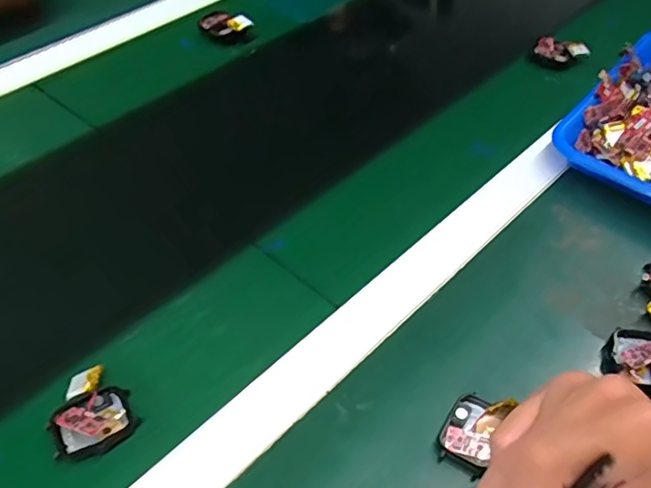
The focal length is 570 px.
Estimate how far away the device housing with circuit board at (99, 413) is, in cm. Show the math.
Endpoints: (47, 428), (129, 398)
Physical size ≈ 5.4 cm
Size in pixels = √((129 − 47)² + (428 − 398)²) = 87 px
Depth = focal length × physical size ÷ size in pixels = 570 × 5.4 ÷ 87 = 35.4 cm
